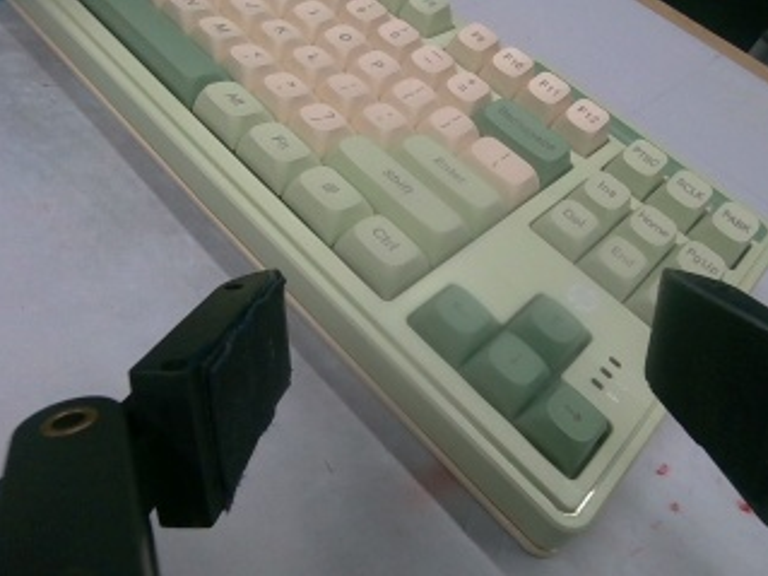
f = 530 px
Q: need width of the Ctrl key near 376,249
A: 0.022 m
